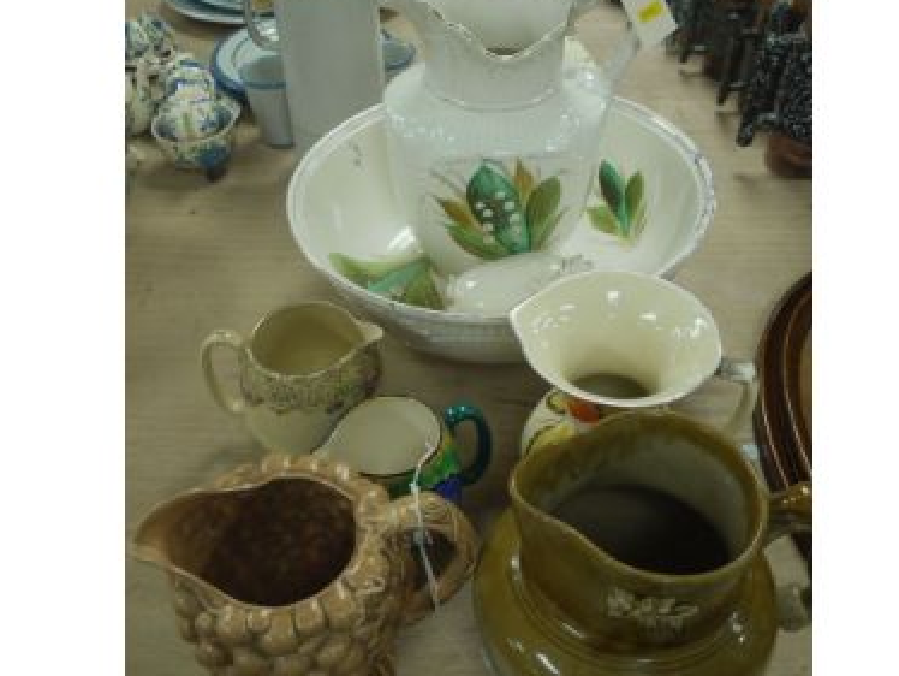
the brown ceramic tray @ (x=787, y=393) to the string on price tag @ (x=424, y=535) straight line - 33.3 cm
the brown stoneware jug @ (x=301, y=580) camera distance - 67.5 cm
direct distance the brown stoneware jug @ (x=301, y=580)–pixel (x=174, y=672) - 11.3 cm
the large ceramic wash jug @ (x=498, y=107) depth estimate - 79.7 cm
